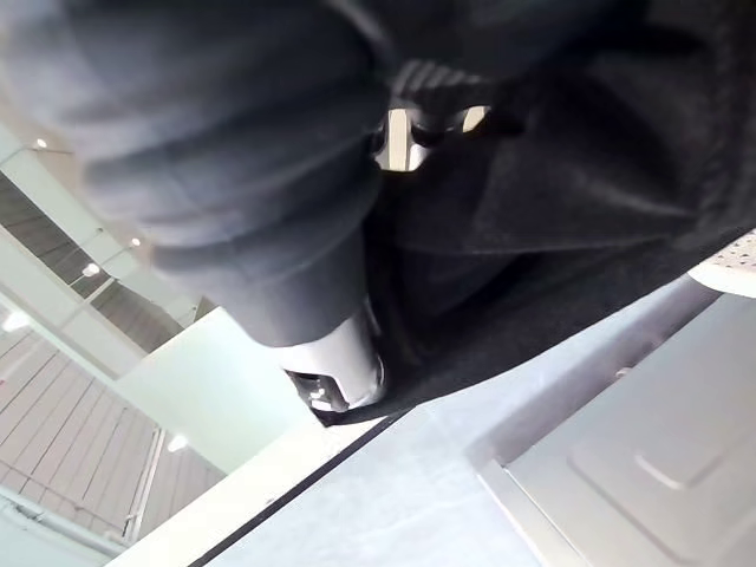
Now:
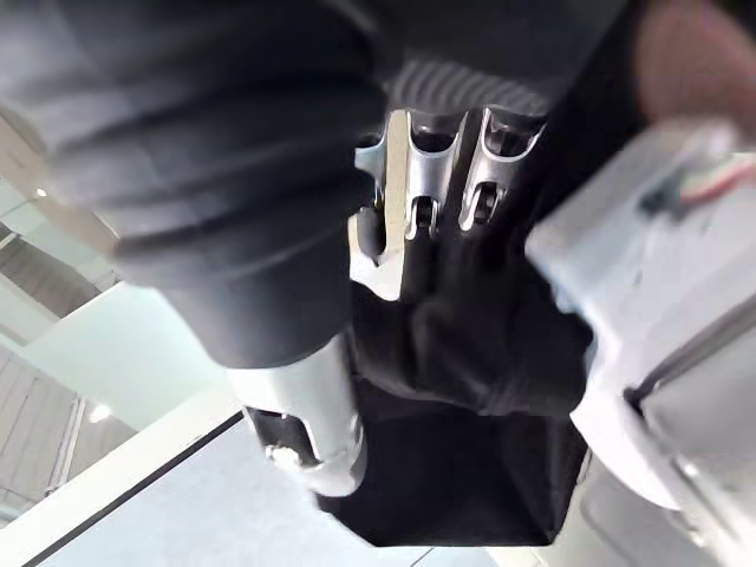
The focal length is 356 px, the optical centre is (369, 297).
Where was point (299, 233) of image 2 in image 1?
on the gripper
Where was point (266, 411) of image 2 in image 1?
on the gripper
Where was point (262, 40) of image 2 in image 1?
on the gripper
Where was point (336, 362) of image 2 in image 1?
on the gripper
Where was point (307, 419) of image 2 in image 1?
on the gripper
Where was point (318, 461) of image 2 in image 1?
on the gripper
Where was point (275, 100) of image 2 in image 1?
on the gripper
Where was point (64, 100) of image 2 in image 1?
on the gripper
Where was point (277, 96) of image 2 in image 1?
on the gripper
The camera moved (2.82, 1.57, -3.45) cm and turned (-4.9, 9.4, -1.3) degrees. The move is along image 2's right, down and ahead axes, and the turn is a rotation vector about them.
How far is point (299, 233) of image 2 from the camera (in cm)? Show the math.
In image 1: it moves with the camera, so can't triangulate
Depth ≈ 4.9 cm
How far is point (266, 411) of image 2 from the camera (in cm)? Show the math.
In image 1: it moves with the camera, so can't triangulate
Depth ≈ 6.8 cm
